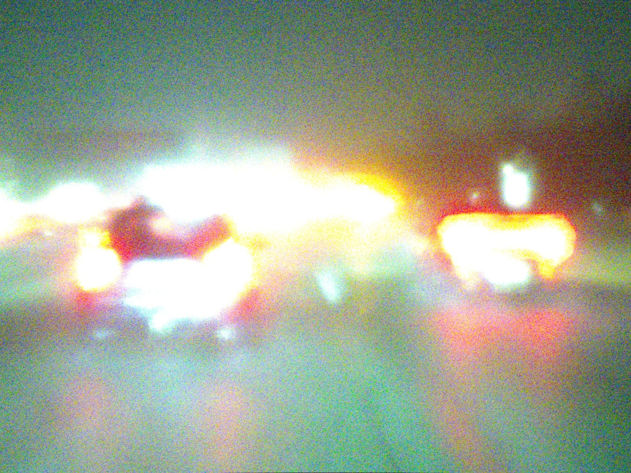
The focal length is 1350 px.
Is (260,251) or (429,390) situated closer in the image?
(429,390)

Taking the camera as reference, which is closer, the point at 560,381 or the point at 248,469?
the point at 248,469

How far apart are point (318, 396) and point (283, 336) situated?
7.79 ft

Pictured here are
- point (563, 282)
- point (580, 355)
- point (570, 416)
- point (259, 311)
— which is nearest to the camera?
point (570, 416)

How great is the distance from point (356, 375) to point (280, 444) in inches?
118

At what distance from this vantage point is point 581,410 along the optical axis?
9413 mm

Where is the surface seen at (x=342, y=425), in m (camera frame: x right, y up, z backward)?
(0.17, -1.20, -8.63)

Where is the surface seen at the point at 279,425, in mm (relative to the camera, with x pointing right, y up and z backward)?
(-228, -1187, -8523)

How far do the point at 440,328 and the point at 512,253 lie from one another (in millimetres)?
2775

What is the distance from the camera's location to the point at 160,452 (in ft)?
25.2

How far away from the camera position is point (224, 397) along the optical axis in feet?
31.0

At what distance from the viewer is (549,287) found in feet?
57.4

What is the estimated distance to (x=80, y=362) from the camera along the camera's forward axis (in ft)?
37.3

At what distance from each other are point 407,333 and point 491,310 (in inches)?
113

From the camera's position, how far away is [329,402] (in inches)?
377

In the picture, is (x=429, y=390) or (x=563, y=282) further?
(x=563, y=282)

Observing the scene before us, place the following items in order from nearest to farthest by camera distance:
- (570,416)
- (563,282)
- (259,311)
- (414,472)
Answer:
(414,472), (570,416), (259,311), (563,282)

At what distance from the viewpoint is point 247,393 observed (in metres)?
9.75

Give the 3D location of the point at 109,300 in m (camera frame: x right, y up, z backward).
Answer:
(-1.74, -0.54, -11.37)

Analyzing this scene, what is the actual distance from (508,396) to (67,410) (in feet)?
10.7

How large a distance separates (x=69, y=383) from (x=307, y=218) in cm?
5508

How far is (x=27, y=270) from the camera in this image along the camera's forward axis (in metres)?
11.4

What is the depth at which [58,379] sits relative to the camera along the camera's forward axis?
1093 centimetres
